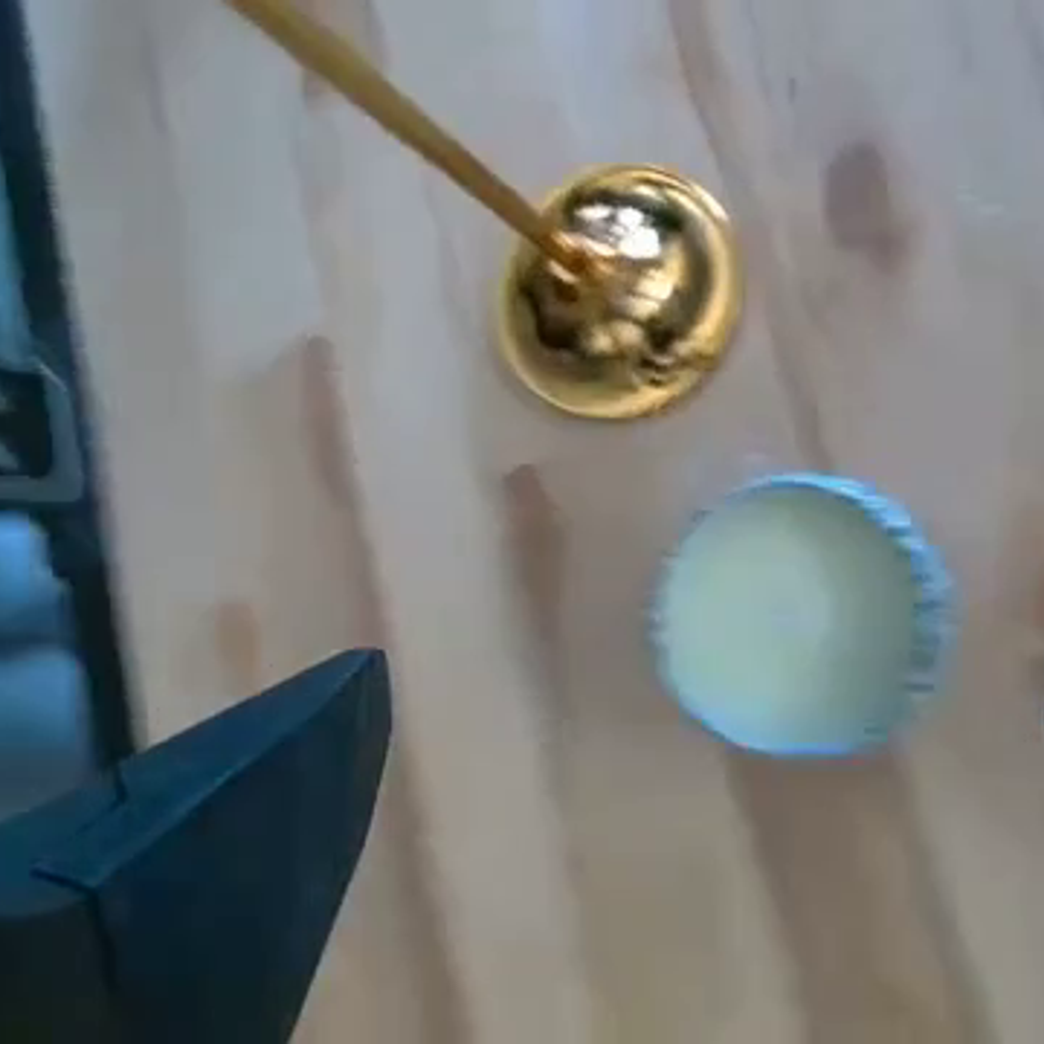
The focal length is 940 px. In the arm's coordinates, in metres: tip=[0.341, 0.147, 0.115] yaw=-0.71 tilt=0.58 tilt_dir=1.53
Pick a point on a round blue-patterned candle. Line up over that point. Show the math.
Round blue-patterned candle: pixel (801, 607)
Going straight down, the gripper lands at: (872, 649)
Error right in the picture ≈ -0.015 m
Error up in the picture ≈ 0.008 m
Picture right, in the arm's axes = (cos(yaw), sin(yaw)) = (cos(-0.71), sin(-0.71)) = (0.758, -0.652)
Picture up, in the arm's axes = (-sin(yaw), cos(yaw)) = (0.652, 0.758)
Move = error right × picture right + error up × picture up = -0.015 × (0.758, -0.652) + 0.008 × (0.652, 0.758) = (-0.006, 0.016) m
Target = tip + move = (0.341, 0.147) + (-0.006, 0.016) = (0.335, 0.163) m
Length of the move = √((-0.006)² + 0.016²) = 0.017 m
Lined up to begin with (within 0.02 m)? 0.017 < 0.02, so yes
